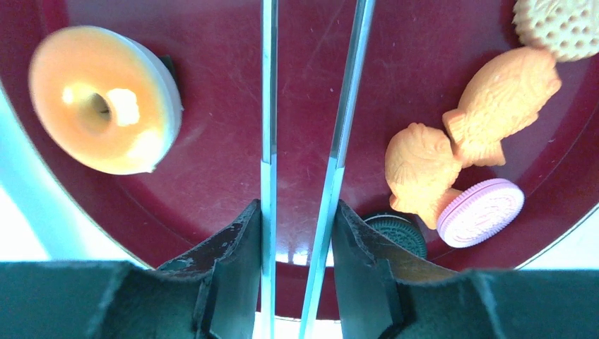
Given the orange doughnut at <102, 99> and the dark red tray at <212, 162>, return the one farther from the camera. dark red tray
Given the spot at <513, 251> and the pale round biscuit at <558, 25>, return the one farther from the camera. spot at <513, 251>
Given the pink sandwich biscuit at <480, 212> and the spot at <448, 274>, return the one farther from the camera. pink sandwich biscuit at <480, 212>
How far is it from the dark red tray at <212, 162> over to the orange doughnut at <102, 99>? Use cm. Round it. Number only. 6
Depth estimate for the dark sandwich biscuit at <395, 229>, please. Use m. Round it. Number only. 0.17
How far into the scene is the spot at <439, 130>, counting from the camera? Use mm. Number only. 148
